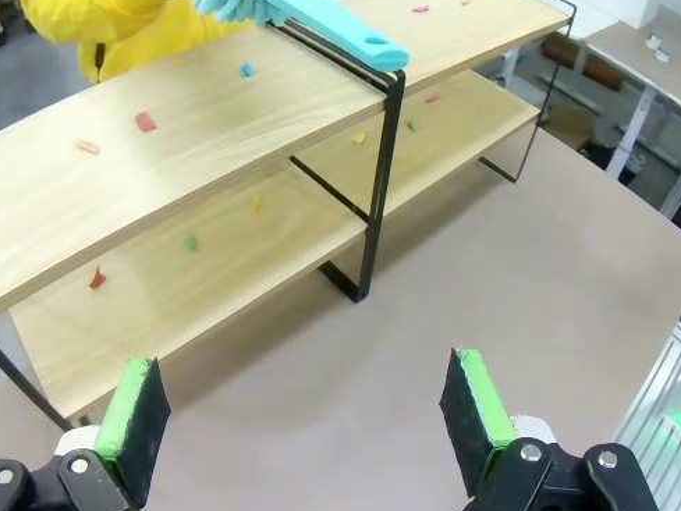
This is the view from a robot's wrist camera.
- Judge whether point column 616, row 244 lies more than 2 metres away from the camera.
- Nope
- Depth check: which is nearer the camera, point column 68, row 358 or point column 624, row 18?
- Point column 68, row 358
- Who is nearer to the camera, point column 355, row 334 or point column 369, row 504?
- Point column 369, row 504
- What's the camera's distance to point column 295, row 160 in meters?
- 0.662 metres
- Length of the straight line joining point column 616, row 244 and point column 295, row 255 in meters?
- 0.614 metres
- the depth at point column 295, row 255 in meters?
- 0.560 metres
